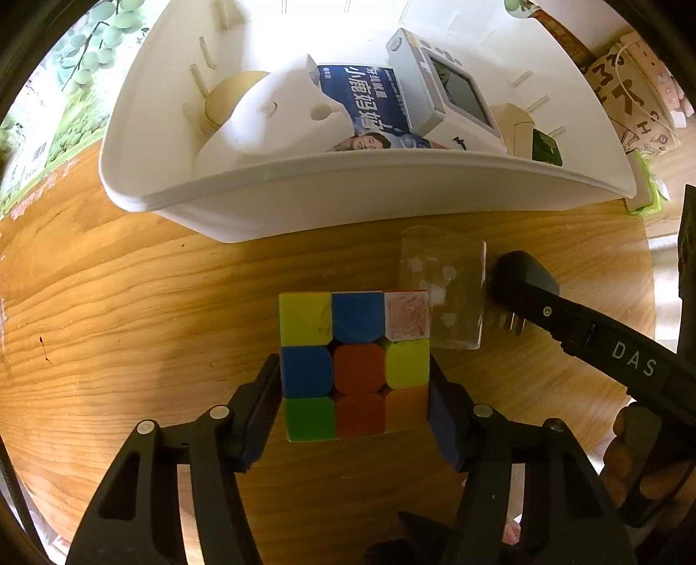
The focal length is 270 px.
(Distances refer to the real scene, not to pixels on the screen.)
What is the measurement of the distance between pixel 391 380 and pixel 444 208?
0.316 ft

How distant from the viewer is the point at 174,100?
8.1cm

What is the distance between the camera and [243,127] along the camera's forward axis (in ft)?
0.331

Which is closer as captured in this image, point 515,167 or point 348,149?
point 515,167

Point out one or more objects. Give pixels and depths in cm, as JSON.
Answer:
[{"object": "white bin", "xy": [348, 191], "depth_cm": 8.4}, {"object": "puzzle cube", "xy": [355, 365], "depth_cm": 8.9}, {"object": "desk", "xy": [131, 304], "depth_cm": 12.0}]

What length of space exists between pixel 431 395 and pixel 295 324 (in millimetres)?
56

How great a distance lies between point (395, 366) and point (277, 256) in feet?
0.278

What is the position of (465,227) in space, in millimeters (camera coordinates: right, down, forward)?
(77, -41, 160)

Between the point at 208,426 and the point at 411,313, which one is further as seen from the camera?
the point at 411,313

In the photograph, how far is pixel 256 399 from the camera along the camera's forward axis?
0.080m

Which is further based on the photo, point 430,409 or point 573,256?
point 573,256

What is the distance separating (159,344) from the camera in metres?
0.123

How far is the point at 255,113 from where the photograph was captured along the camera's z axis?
99mm

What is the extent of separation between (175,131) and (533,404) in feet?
0.982

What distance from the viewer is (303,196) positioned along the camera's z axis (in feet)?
0.263

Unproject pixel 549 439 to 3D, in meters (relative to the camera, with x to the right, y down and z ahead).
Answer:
(0.060, 0.045, 0.054)

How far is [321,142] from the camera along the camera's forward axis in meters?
0.103

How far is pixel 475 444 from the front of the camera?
0.062 metres
